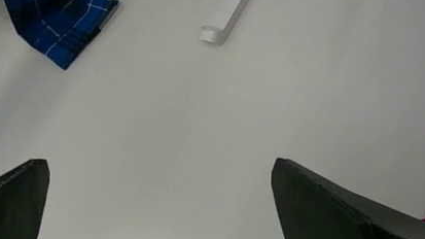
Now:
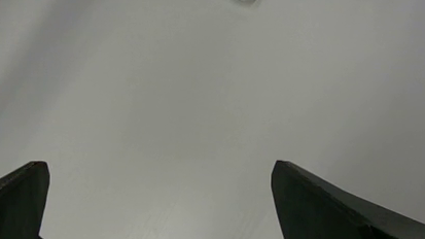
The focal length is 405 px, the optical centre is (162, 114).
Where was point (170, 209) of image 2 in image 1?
[153, 236]
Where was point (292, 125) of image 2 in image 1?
[263, 151]
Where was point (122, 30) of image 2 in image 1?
[103, 72]
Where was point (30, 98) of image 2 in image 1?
[15, 138]
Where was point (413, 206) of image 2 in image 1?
hidden
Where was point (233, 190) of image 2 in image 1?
[211, 214]
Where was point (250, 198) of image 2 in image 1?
[228, 221]
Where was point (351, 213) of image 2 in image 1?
on the gripper
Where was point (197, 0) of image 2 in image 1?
[171, 44]
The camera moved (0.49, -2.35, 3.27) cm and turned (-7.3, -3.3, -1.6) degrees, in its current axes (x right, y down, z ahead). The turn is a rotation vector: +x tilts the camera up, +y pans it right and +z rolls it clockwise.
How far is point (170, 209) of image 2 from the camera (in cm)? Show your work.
Match in image 1: (153, 236)
Lens distortion: small
With the camera's turn undone = (153, 236) rotated by (7.3, 3.3, 1.6) degrees = (174, 182)
Shift in y = 182 - 209 = -27 px
Pixels from centre = 182 - 114 = 68 px
Depth = (focal length * move down - pixels from centre * move ahead) / shift = (405 * (-2.35) - 68 * 3.27) / (-27) = (-951.75 - 222.36) / (-27) = -1174.11 / (-27) = 43.5 cm
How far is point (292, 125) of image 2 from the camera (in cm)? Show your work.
Match in image 1: (263, 151)
Lens distortion: small
With the camera's turn undone = (263, 151) rotated by (7.3, 3.3, 1.6) degrees = (287, 103)
Shift in y = 103 - 125 = -22 px
Pixels from centre = 103 - 114 = -11 px
Depth = (focal length * move down - pixels from centre * move ahead) / shift = (405 * (-2.35) - (-11) * 3.27) / (-22) = (-951.75 - (-35.97)) / (-22) = -915.78 / (-22) = 41.6 cm
